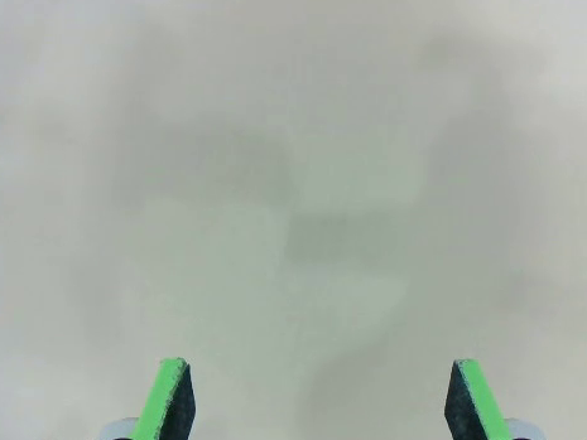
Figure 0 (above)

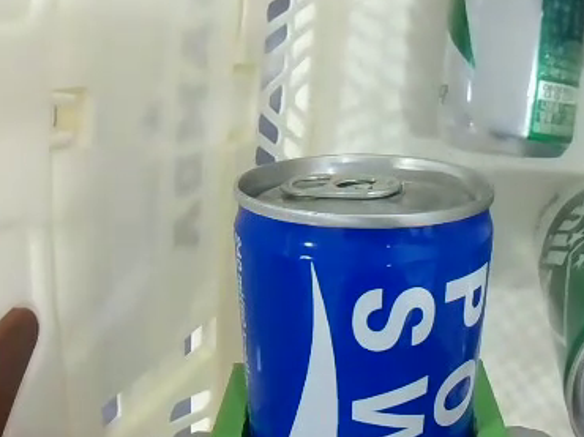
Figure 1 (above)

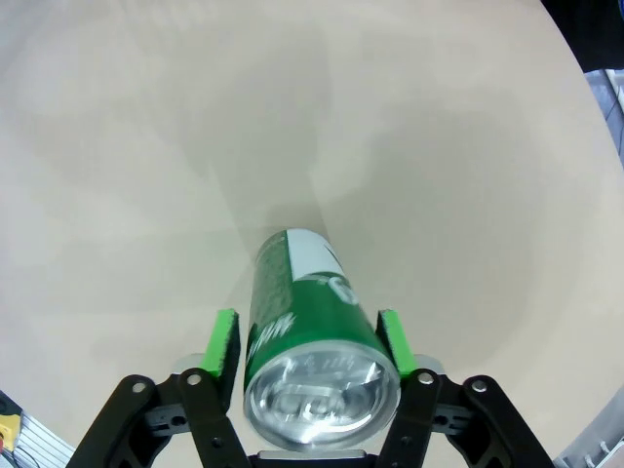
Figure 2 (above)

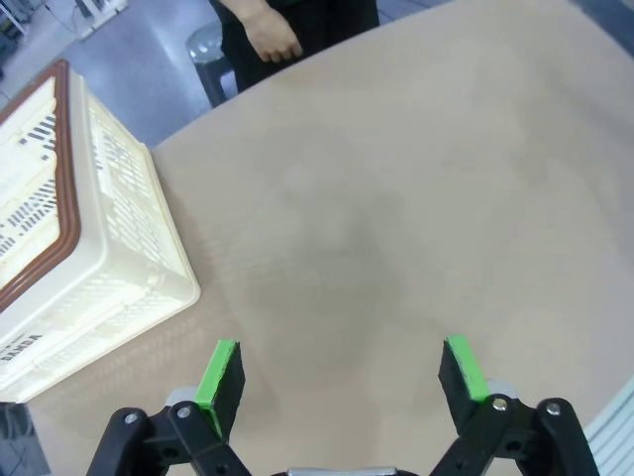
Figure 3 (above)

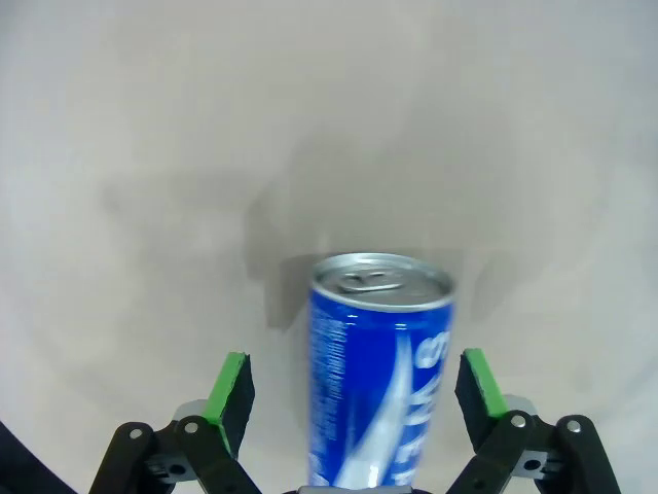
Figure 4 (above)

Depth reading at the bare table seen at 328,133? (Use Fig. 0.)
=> 261 mm.
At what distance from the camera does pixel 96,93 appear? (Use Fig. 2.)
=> 176 mm.
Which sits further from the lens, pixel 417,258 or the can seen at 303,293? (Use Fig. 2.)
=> Pixel 417,258.
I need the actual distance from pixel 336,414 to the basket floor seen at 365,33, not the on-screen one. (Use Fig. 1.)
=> 180 mm.
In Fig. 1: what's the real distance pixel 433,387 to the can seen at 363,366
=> 15 mm.
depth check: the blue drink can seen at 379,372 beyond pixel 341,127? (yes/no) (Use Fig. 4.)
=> No.
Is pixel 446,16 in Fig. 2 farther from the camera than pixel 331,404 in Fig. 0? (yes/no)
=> No.
